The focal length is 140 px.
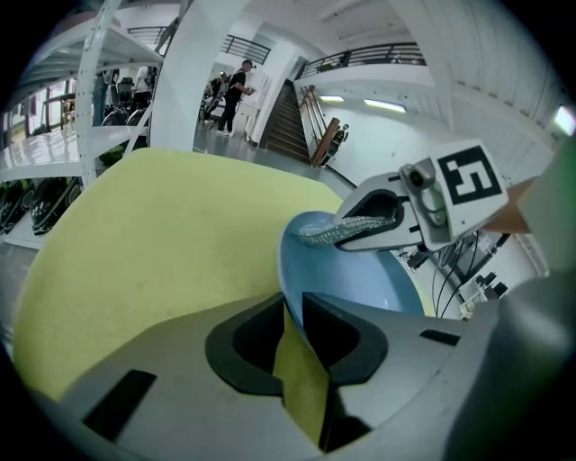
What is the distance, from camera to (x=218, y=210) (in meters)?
0.187

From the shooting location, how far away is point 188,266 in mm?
114

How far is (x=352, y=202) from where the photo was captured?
6.72 inches

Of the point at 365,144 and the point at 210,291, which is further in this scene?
the point at 365,144

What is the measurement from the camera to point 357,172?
3.470 m

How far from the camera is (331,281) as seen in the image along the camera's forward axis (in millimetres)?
158

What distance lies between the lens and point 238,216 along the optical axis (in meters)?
0.197

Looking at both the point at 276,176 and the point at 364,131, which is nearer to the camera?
the point at 276,176

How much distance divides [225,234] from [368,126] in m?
4.639

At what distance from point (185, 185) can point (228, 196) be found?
76 mm

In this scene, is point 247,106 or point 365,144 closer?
point 247,106

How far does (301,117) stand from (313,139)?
1068 mm

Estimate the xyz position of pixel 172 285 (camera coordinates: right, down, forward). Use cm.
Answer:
(-10.6, 5.1, 9.3)

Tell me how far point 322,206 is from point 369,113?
4.650 m

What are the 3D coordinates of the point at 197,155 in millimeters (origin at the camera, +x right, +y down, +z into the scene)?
(-234, -183, 276)

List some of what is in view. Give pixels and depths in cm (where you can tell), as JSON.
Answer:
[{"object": "person", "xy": [236, 85]}, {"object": "staircase", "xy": [288, 127], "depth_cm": 303.5}]

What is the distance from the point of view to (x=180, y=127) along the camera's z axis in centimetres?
52.7

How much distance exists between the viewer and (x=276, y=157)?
2.422 meters
